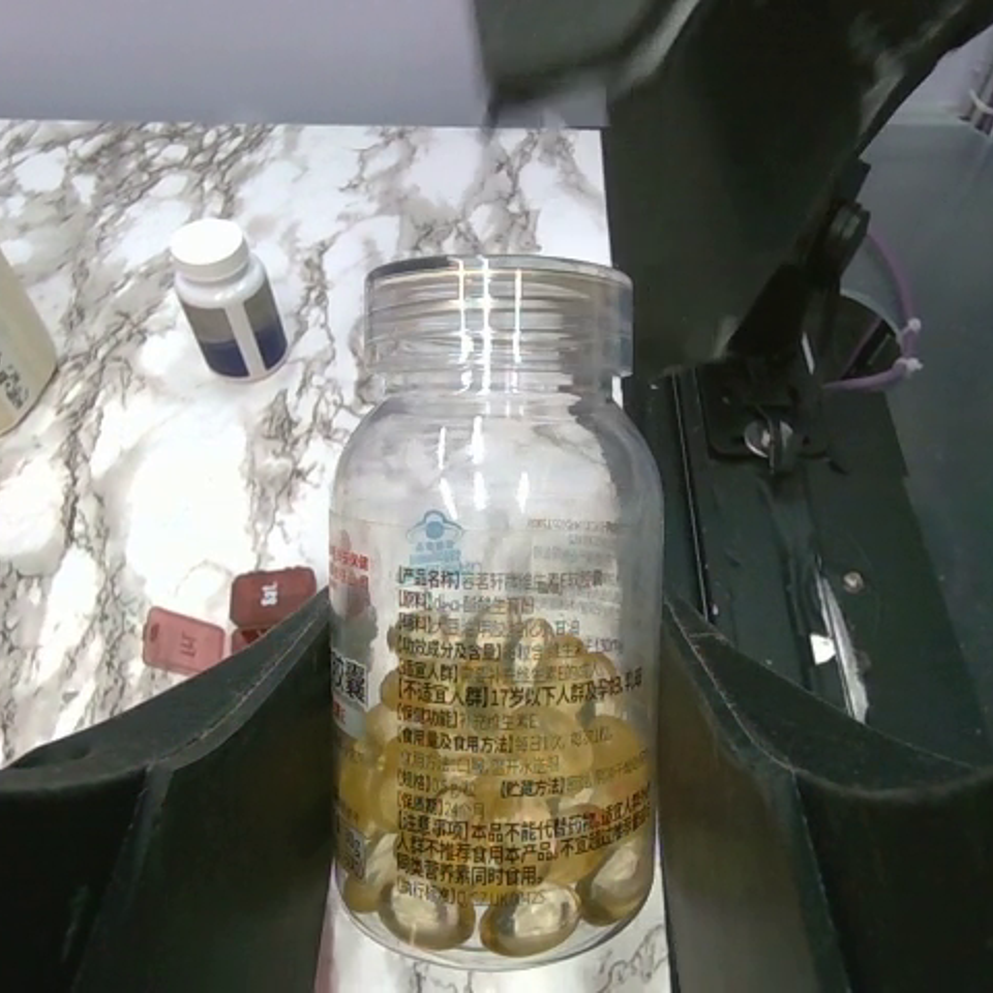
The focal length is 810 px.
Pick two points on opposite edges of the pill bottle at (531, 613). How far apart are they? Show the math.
Physical span ≈ 4.5 cm
Edge pixels: (334, 613), (658, 613)
Apparent span = 658 - 334 = 324 px
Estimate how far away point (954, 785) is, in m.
0.042
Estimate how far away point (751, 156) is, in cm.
13.9
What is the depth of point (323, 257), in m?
0.566
